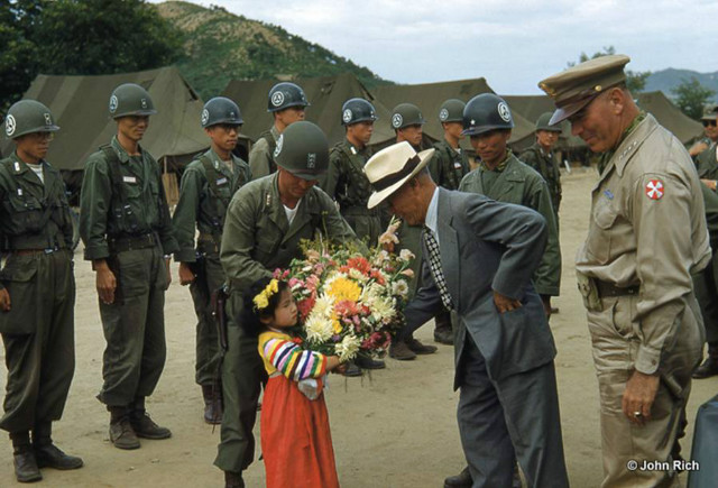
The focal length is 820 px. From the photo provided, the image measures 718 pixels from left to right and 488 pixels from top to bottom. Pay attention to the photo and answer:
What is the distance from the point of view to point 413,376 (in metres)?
8.06

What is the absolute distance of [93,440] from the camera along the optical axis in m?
6.50

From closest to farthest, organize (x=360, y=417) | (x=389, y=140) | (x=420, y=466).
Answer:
1. (x=420, y=466)
2. (x=360, y=417)
3. (x=389, y=140)

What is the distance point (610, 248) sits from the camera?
3789 mm

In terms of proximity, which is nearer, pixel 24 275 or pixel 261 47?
pixel 24 275

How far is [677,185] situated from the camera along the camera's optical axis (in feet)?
11.6

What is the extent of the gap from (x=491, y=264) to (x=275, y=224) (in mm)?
1514

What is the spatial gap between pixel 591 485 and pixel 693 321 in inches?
76.8

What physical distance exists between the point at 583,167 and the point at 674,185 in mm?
42139

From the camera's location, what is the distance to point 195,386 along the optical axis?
26.0 ft

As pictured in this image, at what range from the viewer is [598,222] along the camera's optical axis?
12.6 ft

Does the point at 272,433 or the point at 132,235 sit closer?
the point at 272,433

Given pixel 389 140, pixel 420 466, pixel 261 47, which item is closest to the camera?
pixel 420 466

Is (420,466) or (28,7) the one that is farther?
(28,7)

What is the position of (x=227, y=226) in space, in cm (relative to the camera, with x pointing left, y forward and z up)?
(83, 514, 11)

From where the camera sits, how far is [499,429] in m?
4.46

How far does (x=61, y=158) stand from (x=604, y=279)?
2529cm

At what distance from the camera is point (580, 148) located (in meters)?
43.9

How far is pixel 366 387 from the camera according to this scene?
7777 mm

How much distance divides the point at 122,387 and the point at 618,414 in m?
3.97

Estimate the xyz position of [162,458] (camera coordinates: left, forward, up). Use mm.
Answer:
(1465, 6070, -1594)

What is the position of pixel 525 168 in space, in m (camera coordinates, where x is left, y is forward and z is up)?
(-1.21, 5.91, 0.54)

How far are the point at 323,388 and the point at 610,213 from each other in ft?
6.24
